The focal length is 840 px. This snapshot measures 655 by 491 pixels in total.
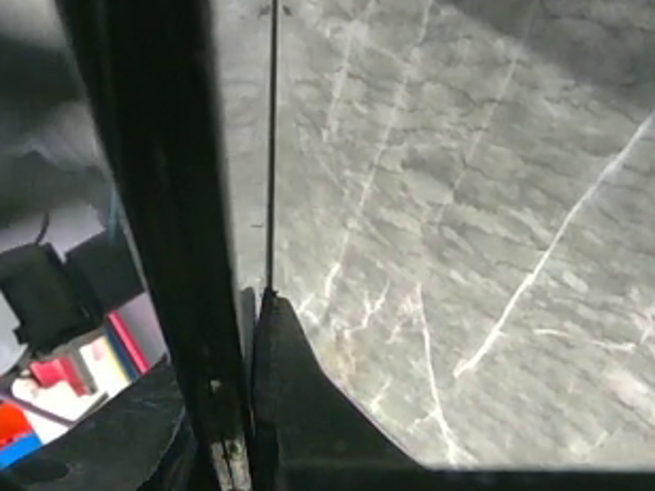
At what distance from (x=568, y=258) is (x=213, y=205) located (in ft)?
0.747

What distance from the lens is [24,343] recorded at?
24.35 inches

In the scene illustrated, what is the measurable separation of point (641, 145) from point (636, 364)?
8.3 centimetres

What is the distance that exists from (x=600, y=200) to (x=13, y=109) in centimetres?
16.9

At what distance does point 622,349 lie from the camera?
0.901ft

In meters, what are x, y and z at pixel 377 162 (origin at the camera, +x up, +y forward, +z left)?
(0.033, 0.335, -0.020)

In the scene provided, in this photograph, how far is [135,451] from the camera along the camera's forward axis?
7.8 cm

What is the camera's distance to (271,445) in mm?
81

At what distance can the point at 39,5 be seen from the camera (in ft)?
2.028

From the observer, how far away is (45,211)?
0.503 ft

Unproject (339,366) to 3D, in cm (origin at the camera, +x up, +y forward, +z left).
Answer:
(-7.0, 49.2, -0.6)

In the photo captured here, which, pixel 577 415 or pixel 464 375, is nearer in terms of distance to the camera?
pixel 577 415

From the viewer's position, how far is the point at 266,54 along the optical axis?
1.189ft

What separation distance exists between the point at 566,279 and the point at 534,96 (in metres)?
0.066

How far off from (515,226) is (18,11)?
21.41 inches

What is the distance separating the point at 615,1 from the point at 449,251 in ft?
0.460

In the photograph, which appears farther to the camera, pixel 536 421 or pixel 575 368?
pixel 536 421

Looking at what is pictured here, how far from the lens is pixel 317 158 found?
37.6 cm

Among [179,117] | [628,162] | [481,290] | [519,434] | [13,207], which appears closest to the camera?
[179,117]

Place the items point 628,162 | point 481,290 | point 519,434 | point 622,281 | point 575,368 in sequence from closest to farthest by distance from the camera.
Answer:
1. point 628,162
2. point 622,281
3. point 575,368
4. point 481,290
5. point 519,434

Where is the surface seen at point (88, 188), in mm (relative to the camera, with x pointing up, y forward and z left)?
(11, 153, 44)

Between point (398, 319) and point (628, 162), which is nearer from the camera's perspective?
point (628, 162)

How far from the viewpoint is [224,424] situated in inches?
3.39
